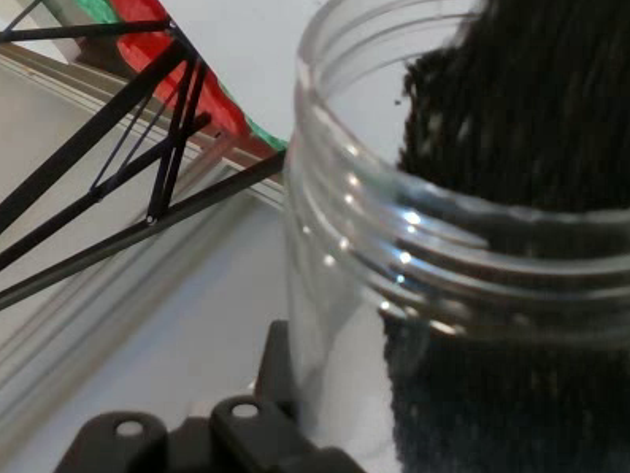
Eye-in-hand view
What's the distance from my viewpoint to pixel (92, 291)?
~1020 mm
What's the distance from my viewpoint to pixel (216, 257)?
~1068 mm
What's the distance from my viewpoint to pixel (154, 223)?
~819 mm
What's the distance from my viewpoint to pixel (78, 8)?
~1253 mm
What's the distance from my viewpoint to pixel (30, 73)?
~1855 mm
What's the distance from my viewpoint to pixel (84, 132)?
~879 mm
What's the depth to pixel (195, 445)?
~135 mm
